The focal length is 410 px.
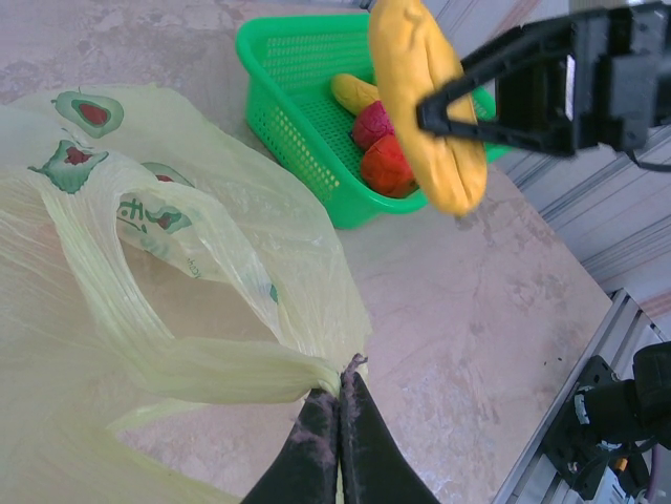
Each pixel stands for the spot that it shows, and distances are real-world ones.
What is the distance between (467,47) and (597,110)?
658 millimetres

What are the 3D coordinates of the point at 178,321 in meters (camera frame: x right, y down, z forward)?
(-0.122, 0.058, 0.326)

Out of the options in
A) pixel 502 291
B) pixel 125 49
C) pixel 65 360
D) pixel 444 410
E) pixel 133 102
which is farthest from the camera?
pixel 502 291

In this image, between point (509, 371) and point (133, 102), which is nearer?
point (133, 102)

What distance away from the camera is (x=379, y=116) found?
0.511m

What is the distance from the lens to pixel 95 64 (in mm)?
426

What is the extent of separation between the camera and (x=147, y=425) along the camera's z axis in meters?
0.286

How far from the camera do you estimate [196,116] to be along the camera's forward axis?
36.5cm

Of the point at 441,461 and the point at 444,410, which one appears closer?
the point at 441,461

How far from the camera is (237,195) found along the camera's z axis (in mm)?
325

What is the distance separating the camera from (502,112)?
22.8 centimetres

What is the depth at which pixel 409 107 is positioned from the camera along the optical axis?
213 mm

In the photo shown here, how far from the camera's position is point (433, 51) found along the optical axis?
0.677ft

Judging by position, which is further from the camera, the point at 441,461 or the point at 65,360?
the point at 441,461

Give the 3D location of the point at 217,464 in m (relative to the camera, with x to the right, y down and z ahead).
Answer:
(-0.082, 0.155, 0.292)

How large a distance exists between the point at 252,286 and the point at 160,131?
0.532 feet

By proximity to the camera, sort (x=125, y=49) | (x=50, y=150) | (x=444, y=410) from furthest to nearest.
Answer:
(x=125, y=49) > (x=444, y=410) > (x=50, y=150)

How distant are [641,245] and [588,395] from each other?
0.345 m

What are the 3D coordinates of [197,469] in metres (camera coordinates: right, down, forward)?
(-0.094, 0.155, 0.284)

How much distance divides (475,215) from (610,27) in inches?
17.09

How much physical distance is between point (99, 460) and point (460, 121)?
0.977 feet

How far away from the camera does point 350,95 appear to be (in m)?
0.546

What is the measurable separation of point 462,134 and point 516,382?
0.365 meters
